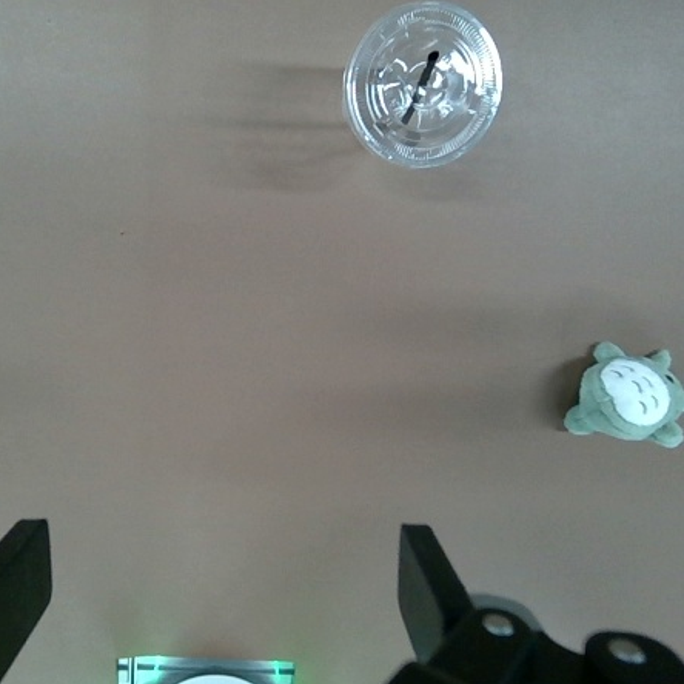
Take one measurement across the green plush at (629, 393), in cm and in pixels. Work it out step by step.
Actual span ~ 7.4 cm
Opposite edges: (623, 437), (635, 357)
Span in the image = sqrt((635 - 623)**2 + (437 - 357)**2) = 81 px
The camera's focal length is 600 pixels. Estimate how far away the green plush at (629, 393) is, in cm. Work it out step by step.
Distance = focal length * actual span / span in the image = 600 * 7.4 / 81 = 54.8 cm
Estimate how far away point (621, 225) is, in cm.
54.1
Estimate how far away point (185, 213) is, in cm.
52.3
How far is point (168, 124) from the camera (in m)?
0.504
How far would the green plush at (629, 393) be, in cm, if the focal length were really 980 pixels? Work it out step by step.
Distance = focal length * actual span / span in the image = 980 * 7.4 / 81 = 89.5 cm
